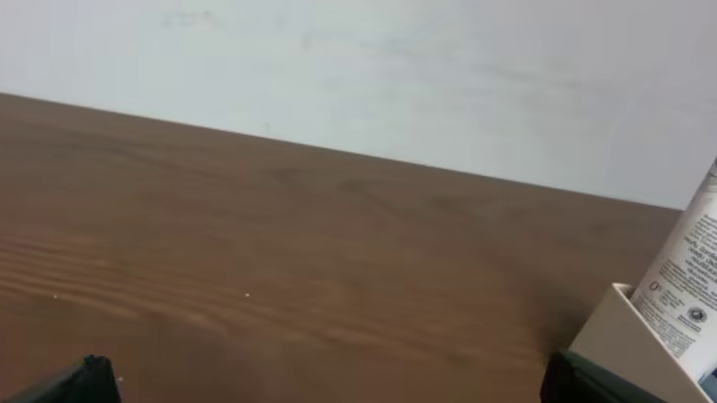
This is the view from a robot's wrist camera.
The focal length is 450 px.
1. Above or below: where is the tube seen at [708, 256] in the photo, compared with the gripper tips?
Above
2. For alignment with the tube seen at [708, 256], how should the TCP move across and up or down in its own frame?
203 millimeters to the right, then 49 millimeters down
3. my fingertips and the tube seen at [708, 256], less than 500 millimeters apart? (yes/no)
Yes
